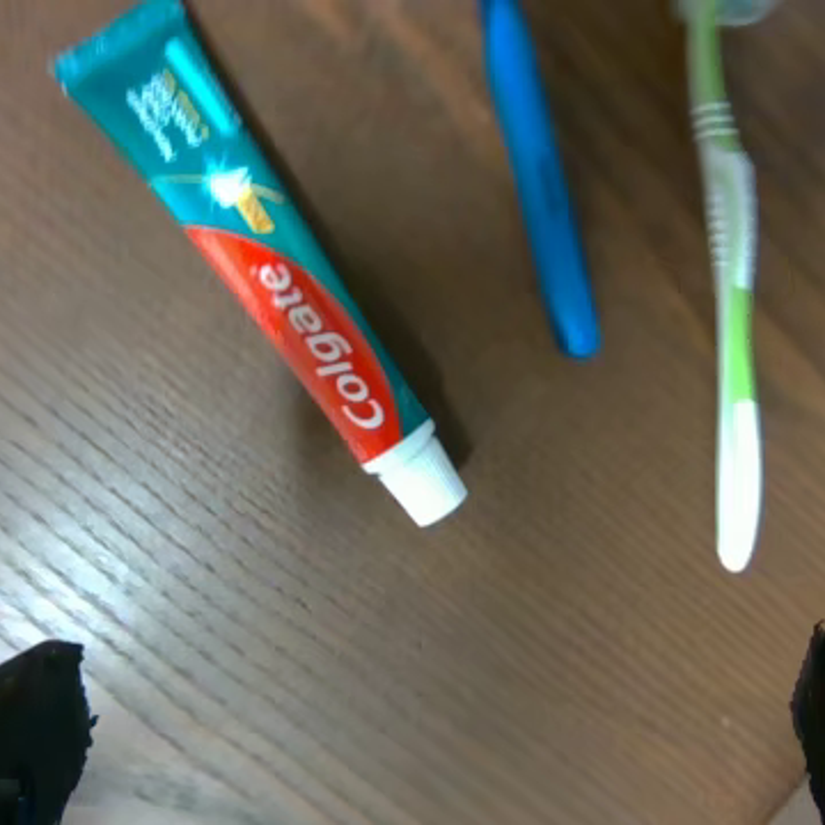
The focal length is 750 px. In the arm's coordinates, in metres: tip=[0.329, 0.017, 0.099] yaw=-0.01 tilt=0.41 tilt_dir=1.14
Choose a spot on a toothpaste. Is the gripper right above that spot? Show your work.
Toothpaste: at (138, 79)
Spot straight below the gripper: (353, 502)
Error right in the image ≈ -0.053 m
Error up in the image ≈ 0.106 m
Image right, in the arm's axes = (cos(yaw), sin(yaw)) = (cos(-0.01), sin(-0.01)) = (1.000, -0.010)
Image up, in the arm's axes = (-sin(yaw), cos(yaw)) = (0.010, 1.000)
Move = error right × image right + error up × image up = -0.053 × (1.000, -0.010) + 0.106 × (0.010, 1.000) = (-0.052, 0.107) m
Goal = tip + move = (0.329, 0.017) + (-0.052, 0.107) = (0.277, 0.124) m
Length of the move = √((-0.052)² + 0.107²) = 0.119 m
Lined up (within 0.02 m)? 0.119 ≥ 0.02, so no
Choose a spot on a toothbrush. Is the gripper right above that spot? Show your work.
Toothbrush: at (720, 150)
Spot straight below the gripper: (353, 502)
Error right in the image ≈ 0.097 m
Error up in the image ≈ 0.097 m
Image right, in the arm's axes = (cos(yaw), sin(yaw)) = (cos(-0.01), sin(-0.01)) = (1.000, -0.010)
Image up, in the arm's axes = (-sin(yaw), cos(yaw)) = (0.010, 1.000)
Move = error right × image right + error up × image up = 0.097 × (1.000, -0.010) + 0.097 × (0.010, 1.000) = (0.098, 0.096) m
Goal = tip + move = (0.329, 0.017) + (0.098, 0.096) = (0.427, 0.113) m
Length of the move = √(0.098² + 0.096²) = 0.137 m
Lined up (within 0.02 m)? 0.137 ≥ 0.02, so no
